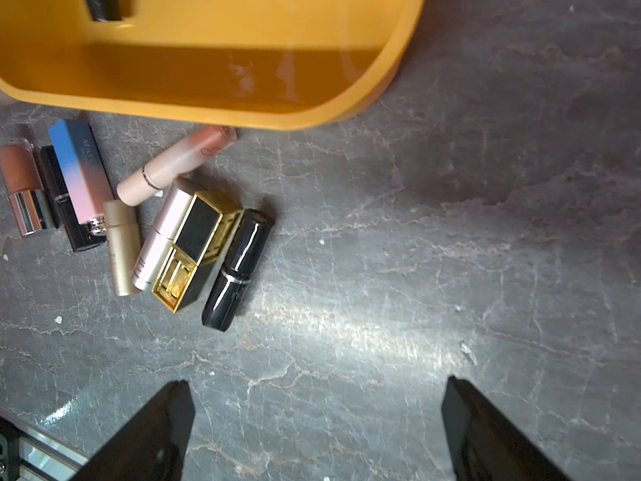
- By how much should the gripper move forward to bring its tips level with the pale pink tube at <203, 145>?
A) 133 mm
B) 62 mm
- A)
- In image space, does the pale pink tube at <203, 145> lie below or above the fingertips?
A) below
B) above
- B)
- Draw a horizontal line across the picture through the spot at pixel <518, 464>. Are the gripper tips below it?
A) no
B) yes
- A)
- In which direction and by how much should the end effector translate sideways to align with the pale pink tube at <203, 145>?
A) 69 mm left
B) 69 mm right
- A)
